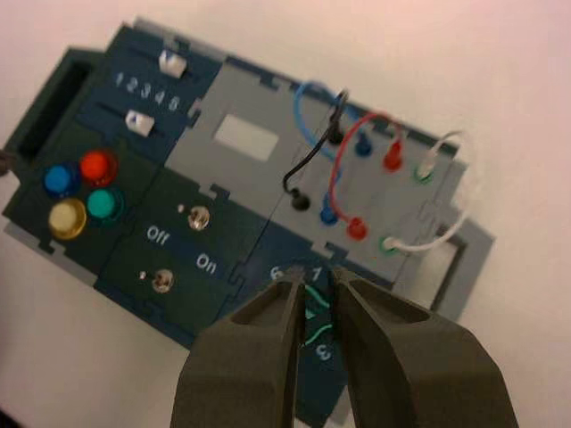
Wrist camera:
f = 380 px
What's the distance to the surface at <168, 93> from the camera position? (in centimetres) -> 31.6cm
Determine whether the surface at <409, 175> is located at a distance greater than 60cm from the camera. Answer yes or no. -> no
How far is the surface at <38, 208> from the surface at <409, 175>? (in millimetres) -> 295mm
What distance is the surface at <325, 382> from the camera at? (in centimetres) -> 24.9cm
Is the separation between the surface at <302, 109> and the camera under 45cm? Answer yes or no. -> yes
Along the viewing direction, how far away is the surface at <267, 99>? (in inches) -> 11.8in
